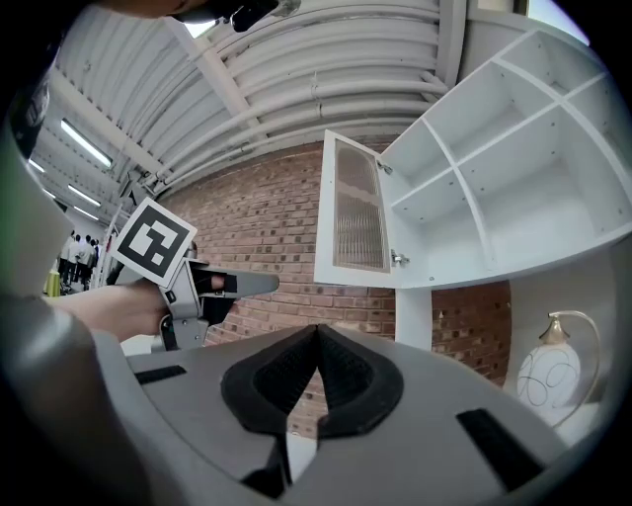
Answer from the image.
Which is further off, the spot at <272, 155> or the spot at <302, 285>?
the spot at <272, 155>
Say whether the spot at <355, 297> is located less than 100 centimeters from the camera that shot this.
yes
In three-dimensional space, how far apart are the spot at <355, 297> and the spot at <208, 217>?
~146.4 centimeters
